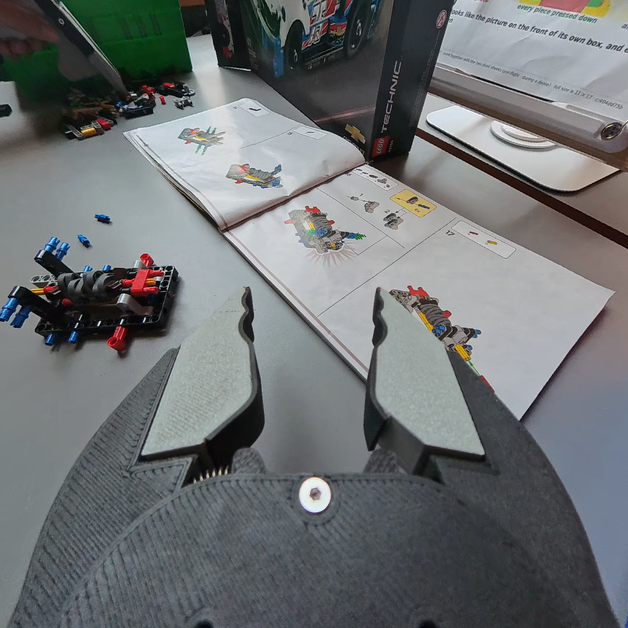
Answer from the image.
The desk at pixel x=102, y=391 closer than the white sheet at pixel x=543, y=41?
yes
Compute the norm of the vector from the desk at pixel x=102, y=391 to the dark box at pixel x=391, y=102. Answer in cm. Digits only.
35.8
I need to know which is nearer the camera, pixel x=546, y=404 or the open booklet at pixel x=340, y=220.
pixel x=546, y=404
